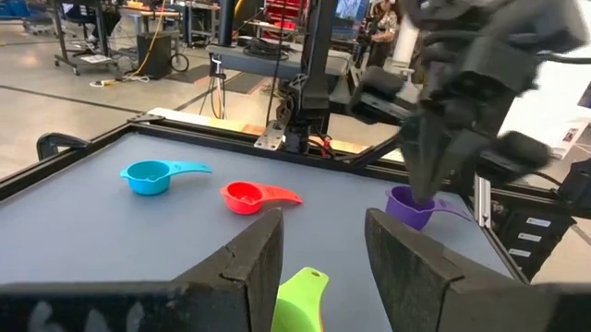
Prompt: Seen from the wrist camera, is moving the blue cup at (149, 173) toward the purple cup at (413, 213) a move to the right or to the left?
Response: Right

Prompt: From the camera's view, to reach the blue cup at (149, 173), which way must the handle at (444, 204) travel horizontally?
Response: Left

